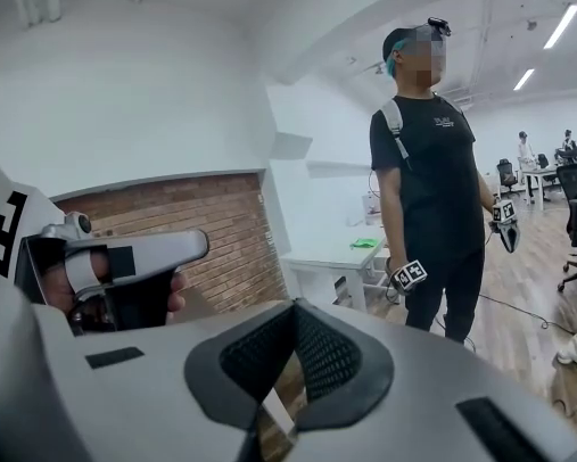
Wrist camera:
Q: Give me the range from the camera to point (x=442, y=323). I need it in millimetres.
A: 931
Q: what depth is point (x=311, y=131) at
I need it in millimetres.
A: 1278
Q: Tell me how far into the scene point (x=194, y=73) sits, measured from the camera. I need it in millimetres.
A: 829
